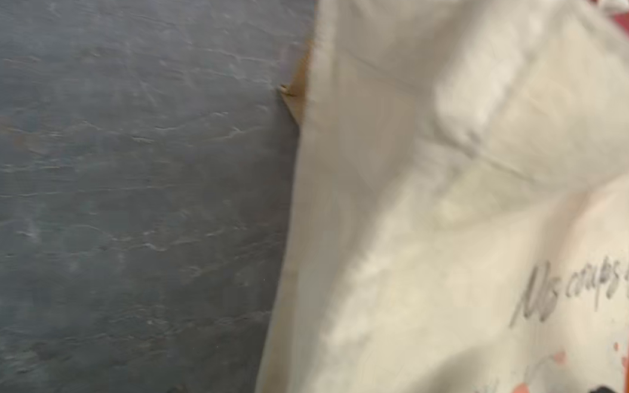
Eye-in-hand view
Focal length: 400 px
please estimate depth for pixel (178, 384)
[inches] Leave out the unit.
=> 9.5
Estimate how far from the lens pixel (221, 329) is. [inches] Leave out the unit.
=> 10.4
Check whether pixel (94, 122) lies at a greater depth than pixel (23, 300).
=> yep
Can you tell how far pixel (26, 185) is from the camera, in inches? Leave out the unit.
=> 10.8
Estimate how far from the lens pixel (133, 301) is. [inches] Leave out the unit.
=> 10.1
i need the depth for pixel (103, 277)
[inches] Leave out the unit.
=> 10.2
